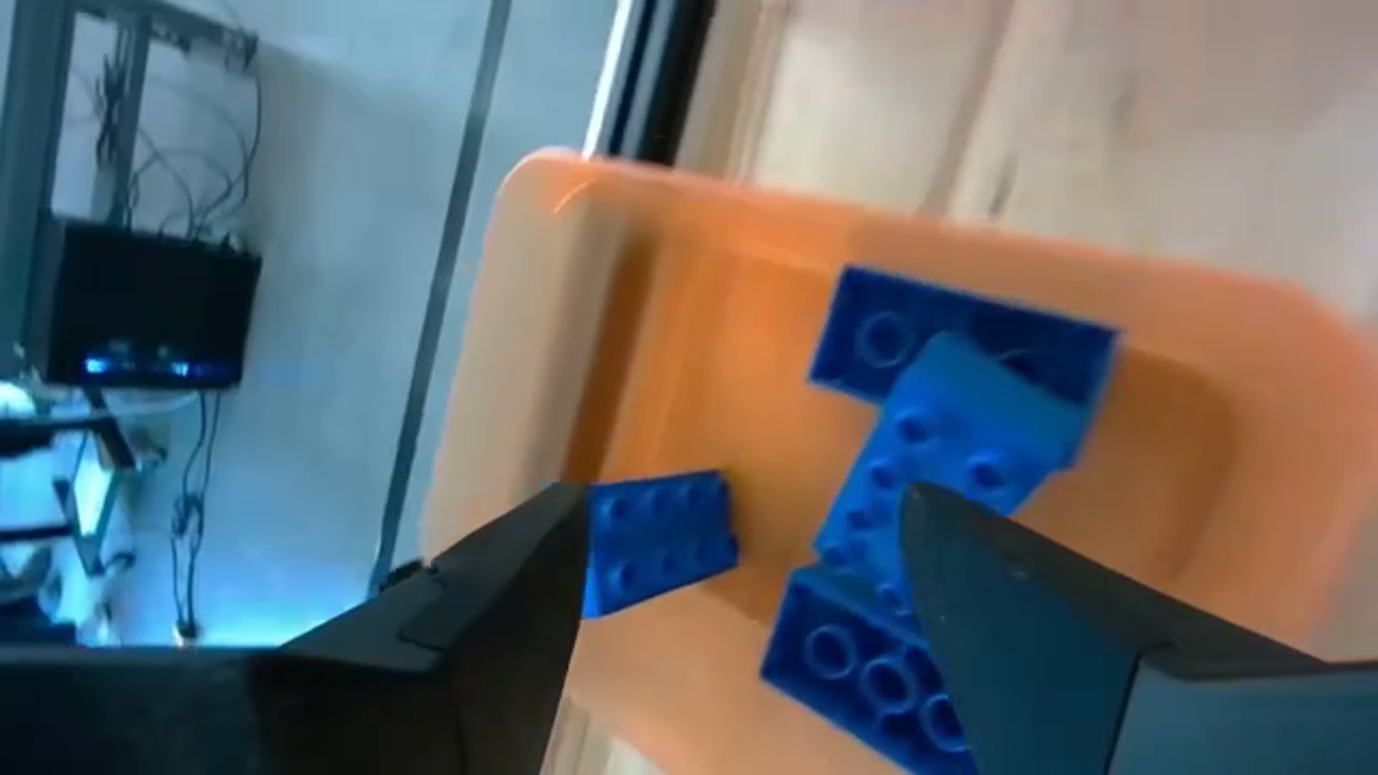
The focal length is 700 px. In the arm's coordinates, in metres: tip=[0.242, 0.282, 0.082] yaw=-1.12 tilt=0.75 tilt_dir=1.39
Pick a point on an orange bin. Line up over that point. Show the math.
Orange bin: pixel (625, 323)
Where the gripper would land: (946, 484)
Error right in the picture: about -0.102 m
Error up in the picture: about 0.051 m
Picture right, in the arm's axes = (cos(yaw), sin(yaw)) = (cos(-1.12), sin(-1.12)) = (0.436, -0.900)
Picture up, in the arm's axes = (-sin(yaw), cos(yaw)) = (0.900, 0.436)
Move = error right * picture right + error up * picture up = -0.102 * (0.436, -0.900) + 0.051 * (0.900, 0.436) = (0.001, 0.114) m
Target = tip + move = (0.242, 0.282) + (0.001, 0.114) = (0.243, 0.396) m
Distance to move = sqrt(0.001^2 + 0.114^2) = 0.114 m
Lined up already (within 0.02 m)? 0.114 >= 0.02, so no
